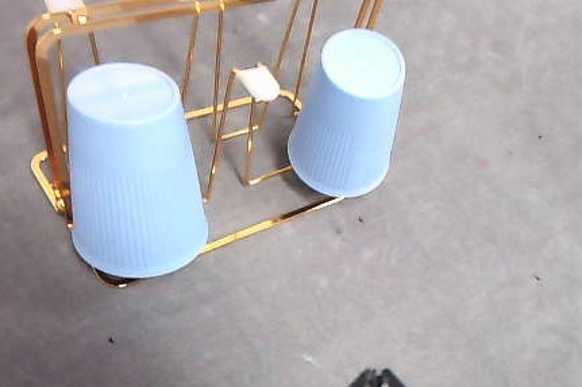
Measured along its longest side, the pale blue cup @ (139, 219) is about 5 in.
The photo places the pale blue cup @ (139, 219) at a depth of 14 in.
